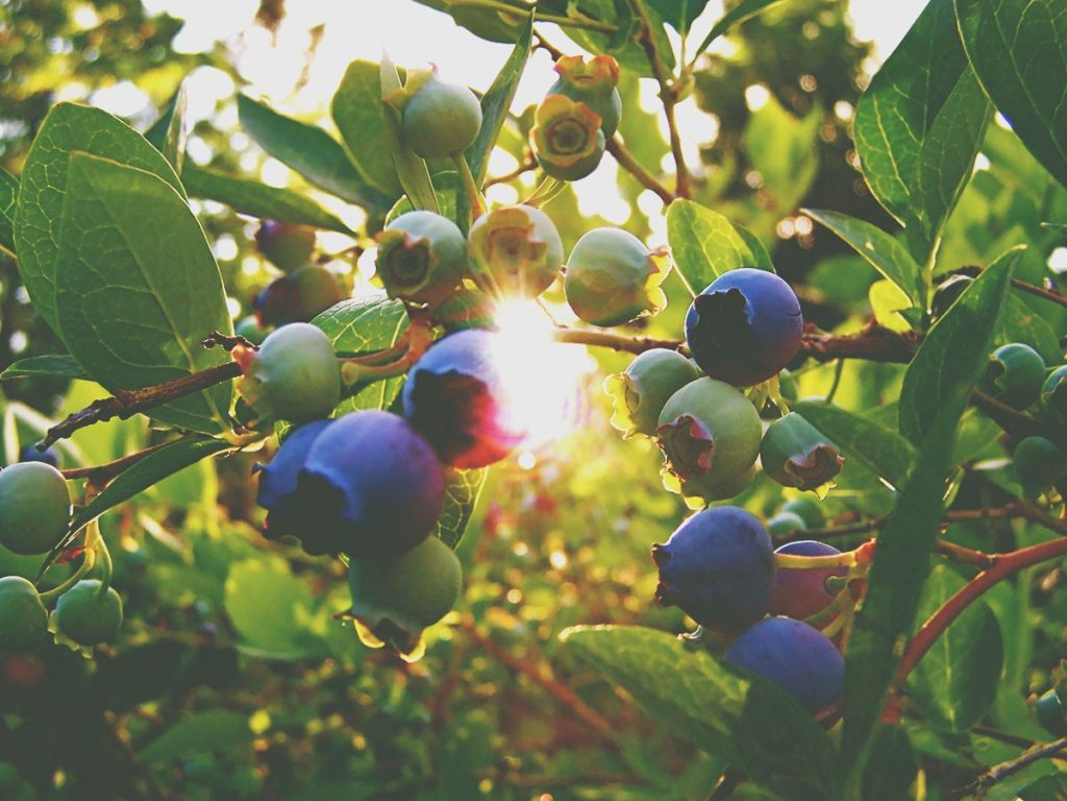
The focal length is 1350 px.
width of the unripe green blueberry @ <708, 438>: 1.1 centimetres
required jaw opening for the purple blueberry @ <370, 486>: 1.4 centimetres
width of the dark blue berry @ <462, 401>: 1.3 centimetres
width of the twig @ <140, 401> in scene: 0.2 centimetres
